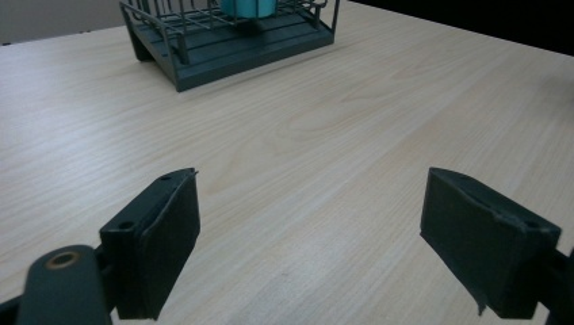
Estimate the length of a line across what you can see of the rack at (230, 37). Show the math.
True span ≈ 21.1 cm
Edge pixels: (144, 46), (322, 46)
Apparent span = 322 - 144 = 178 px
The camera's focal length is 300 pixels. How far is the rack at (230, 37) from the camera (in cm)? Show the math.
Depth = focal length · true span / apparent span = 300 · 21.1 / 178 = 35.6 cm
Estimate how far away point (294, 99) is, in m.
0.27
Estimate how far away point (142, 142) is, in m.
0.21
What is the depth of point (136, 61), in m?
0.32
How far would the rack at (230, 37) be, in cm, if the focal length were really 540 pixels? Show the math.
Depth = focal length · true span / apparent span = 540 · 21.1 / 178 = 64.0 cm
